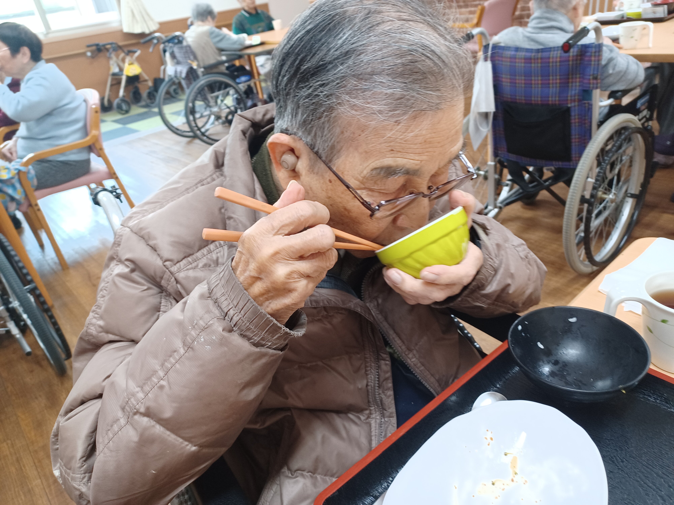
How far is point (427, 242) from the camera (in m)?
0.47
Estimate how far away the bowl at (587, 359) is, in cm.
52.7
